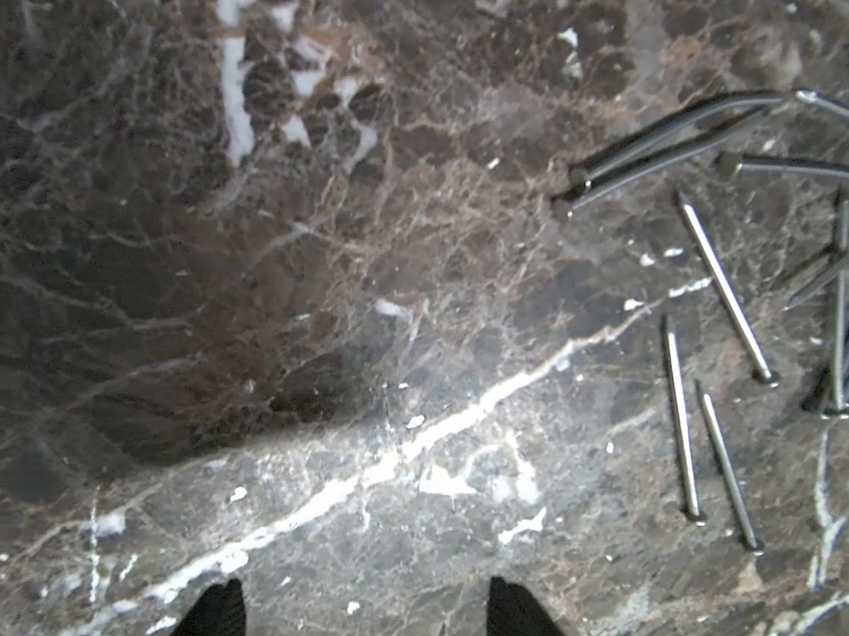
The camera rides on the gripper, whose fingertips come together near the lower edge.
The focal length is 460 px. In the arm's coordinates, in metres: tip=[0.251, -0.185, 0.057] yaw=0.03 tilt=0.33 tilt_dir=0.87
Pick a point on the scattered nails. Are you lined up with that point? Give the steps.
Scattered nails: at (726, 291)
Where the gripper would land: (335, 492)
Offset right in the image ≈ 0.127 m
Offset up in the image ≈ 0.052 m
Image right, in the arm's axes = (cos(yaw), sin(yaw)) = (cos(0.03), sin(0.03)) = (1.000, 0.030)
Image up, in the arm's axes = (-sin(yaw), cos(yaw)) = (-0.030, 1.000)
Move = offset right · image right + offset up · image up = 0.127 · (1.000, 0.030) + 0.052 · (-0.030, 1.000) = (0.125, 0.056) m
New position = tip + move = (0.251, -0.185) + (0.125, 0.056) = (0.376, -0.129) m
Distance to move = √(0.125² + 0.056²) = 0.137 m
Lined up (within 0.02 m)? 0.137 ≥ 0.02, so no
